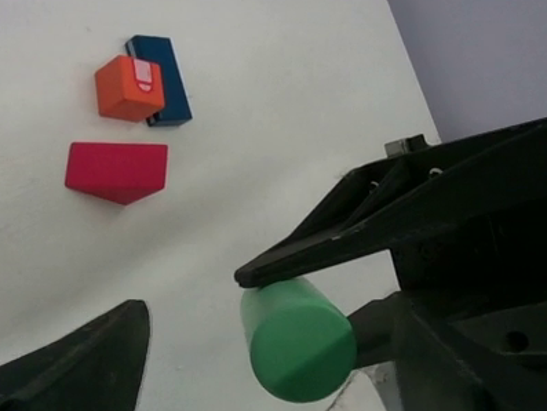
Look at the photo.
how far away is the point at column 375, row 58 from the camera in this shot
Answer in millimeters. about 656 mm
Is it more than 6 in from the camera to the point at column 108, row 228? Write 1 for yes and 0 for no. 1
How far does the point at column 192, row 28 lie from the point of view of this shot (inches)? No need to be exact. about 17 in
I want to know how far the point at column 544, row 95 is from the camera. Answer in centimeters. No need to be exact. about 68 cm
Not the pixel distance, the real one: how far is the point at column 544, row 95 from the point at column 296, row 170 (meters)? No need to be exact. about 0.39 m
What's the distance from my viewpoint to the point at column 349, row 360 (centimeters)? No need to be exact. about 15 cm
